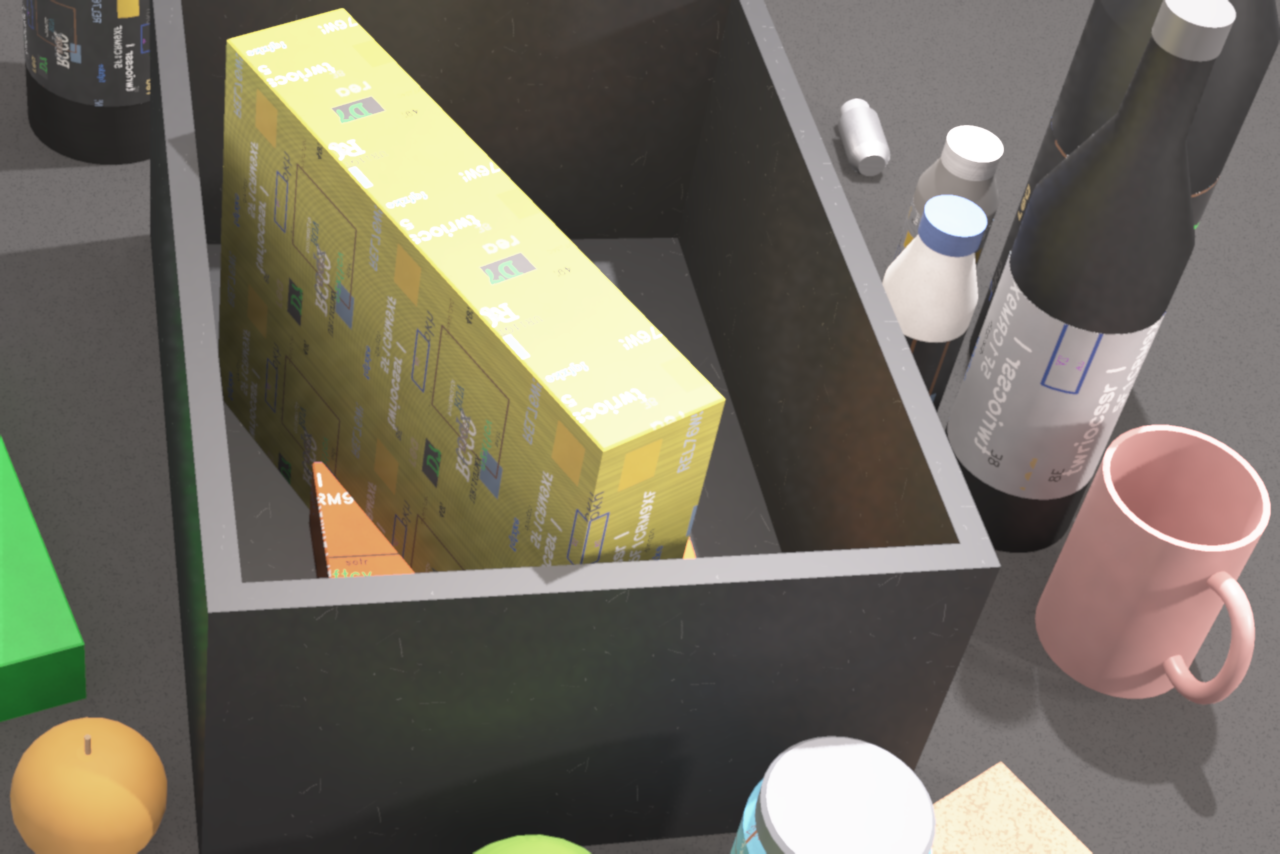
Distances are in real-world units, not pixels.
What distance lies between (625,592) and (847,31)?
2.235 ft

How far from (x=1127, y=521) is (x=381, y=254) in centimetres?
35.0

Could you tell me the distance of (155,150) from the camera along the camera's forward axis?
102.8 cm

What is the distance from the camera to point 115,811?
82.7 cm

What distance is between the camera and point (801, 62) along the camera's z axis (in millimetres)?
1341

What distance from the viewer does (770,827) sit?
797mm

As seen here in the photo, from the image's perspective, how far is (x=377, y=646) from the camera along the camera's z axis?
0.779 meters

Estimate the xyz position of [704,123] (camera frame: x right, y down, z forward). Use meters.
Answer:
(0.034, -0.162, 1.137)

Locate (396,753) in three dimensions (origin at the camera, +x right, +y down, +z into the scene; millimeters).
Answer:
(-95, 127, 829)

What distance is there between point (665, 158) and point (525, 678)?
1.379 ft

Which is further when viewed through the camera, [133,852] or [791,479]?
[791,479]

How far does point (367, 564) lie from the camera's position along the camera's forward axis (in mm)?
936

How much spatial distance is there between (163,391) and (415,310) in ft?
0.784

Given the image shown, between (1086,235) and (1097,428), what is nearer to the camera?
(1086,235)

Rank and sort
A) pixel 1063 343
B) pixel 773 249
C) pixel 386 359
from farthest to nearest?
pixel 773 249 → pixel 1063 343 → pixel 386 359

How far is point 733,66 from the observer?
3.559ft

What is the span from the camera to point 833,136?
129.1 cm
